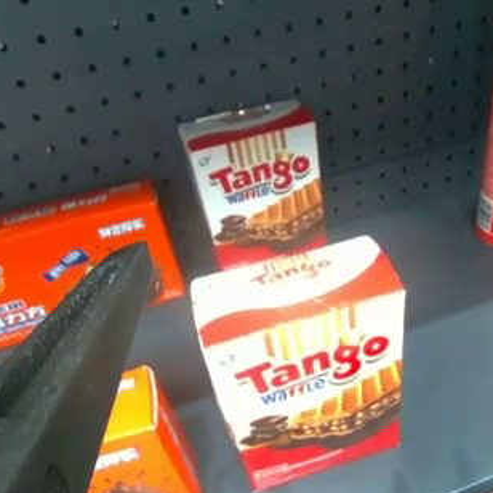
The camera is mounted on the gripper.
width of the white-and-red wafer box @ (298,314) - 98 millimeters
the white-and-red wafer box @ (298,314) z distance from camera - 240 millimeters
